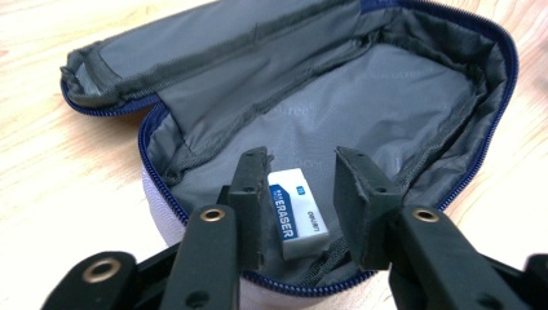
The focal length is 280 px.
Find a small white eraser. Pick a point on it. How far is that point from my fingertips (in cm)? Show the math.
Where the fingertips would meet: at (299, 171), depth ≈ 11.2 cm
Small white eraser: at (303, 230), depth ≈ 9.7 cm
Ahead = object depth - fingertip depth = 9.7 - 11.2 = -1.5 cm
Right of the fingertips ≈ 0.0 cm
Down from the fingertips ≈ 2.0 cm
Straight-line distance = sqrt(ahead^2 + right^2 + down^2) = sqrt((-1.5)^2 + 0.0^2 + 2.0^2) = 2.5 cm
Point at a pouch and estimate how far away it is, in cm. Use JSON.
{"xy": [301, 78], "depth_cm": 18.6}
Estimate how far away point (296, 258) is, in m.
0.102
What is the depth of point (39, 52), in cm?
19.6
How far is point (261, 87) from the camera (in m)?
0.171
